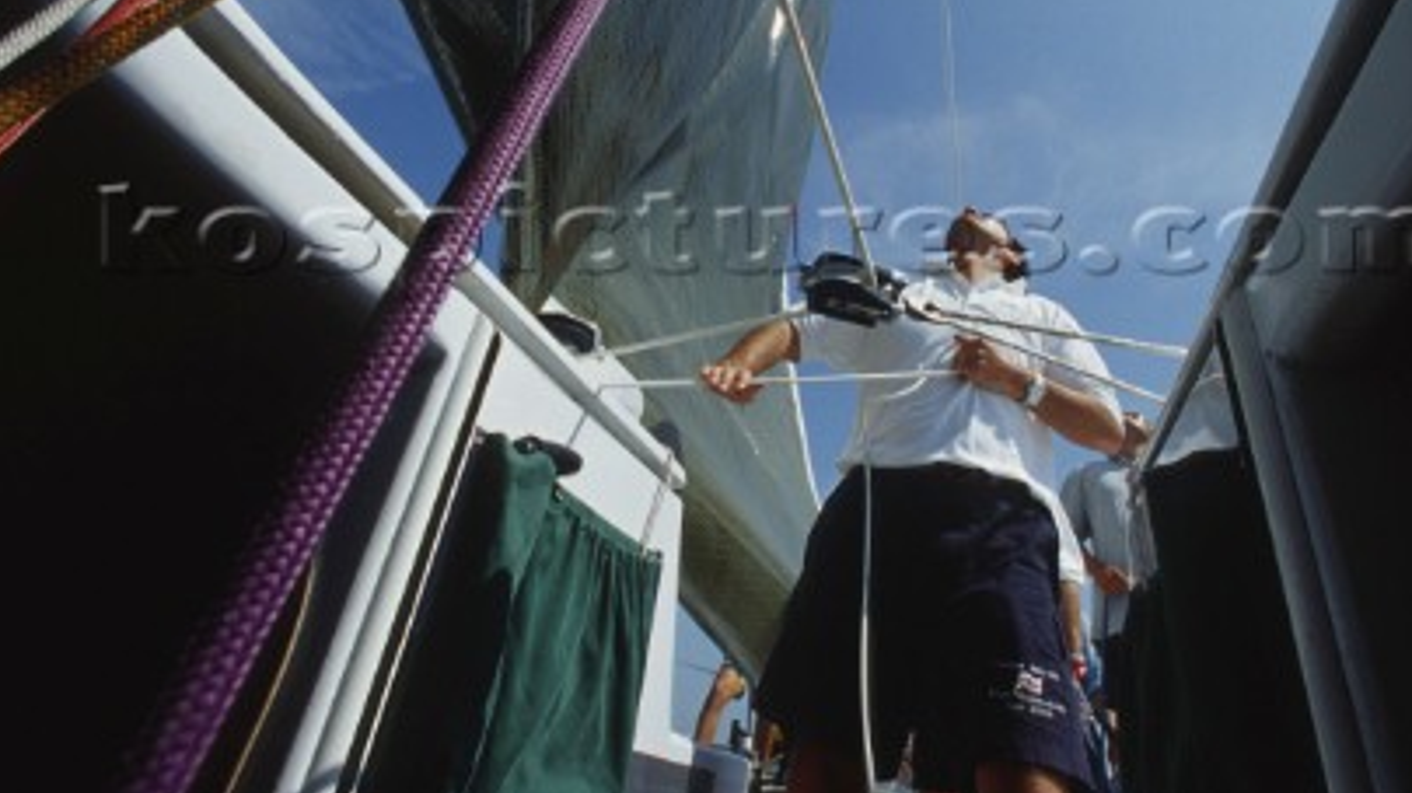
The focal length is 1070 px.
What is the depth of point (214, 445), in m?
1.22
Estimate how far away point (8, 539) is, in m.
1.14
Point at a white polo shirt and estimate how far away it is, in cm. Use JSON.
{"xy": [948, 396], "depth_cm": 218.2}
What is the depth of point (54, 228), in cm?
106.6
